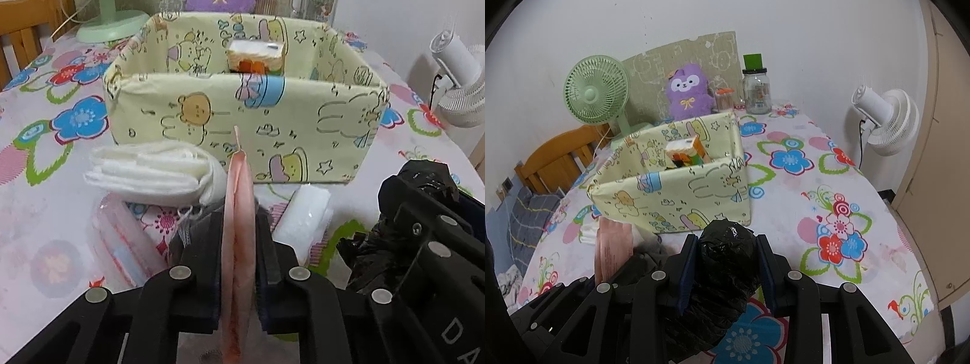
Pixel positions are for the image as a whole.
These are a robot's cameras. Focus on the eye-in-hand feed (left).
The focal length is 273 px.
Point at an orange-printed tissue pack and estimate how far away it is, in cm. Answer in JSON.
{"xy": [255, 55], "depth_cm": 24.1}
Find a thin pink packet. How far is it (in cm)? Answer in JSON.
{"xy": [238, 195], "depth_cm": 9.1}
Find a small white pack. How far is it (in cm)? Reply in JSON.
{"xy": [304, 213], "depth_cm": 18.8}
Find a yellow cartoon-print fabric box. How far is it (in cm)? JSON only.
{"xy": [246, 115], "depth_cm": 16.9}
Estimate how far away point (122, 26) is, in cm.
46.3
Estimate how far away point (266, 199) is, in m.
0.214
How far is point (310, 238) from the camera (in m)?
0.180
